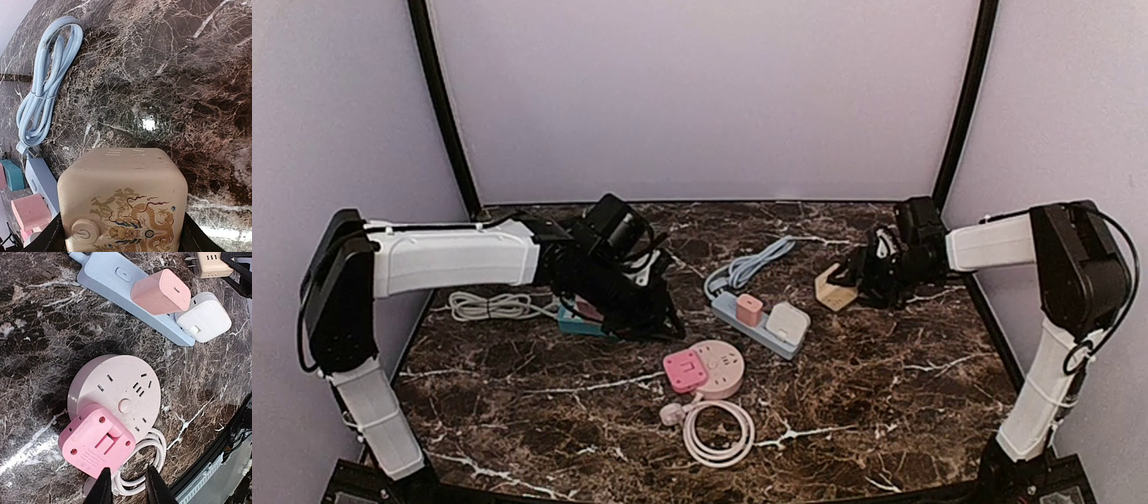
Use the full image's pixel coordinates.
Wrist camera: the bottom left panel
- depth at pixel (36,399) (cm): 15
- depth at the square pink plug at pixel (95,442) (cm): 14
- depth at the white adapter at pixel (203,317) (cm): 18
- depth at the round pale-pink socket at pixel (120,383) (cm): 17
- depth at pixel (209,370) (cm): 32
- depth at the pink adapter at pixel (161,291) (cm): 14
